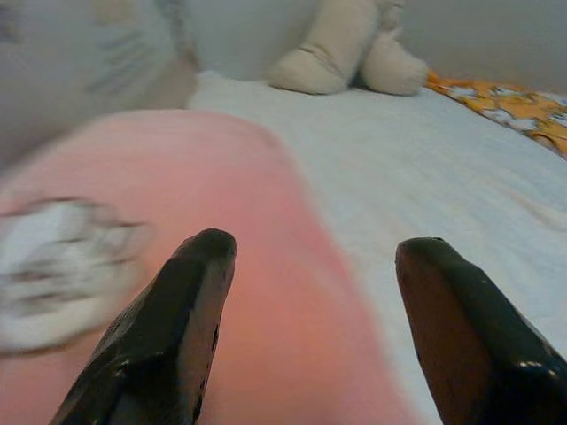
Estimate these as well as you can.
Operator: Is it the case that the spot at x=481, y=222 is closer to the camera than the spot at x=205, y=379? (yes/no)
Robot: No
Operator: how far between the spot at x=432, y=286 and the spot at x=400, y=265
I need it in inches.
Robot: 1.0 inches
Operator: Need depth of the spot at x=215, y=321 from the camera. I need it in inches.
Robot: 3.4 inches
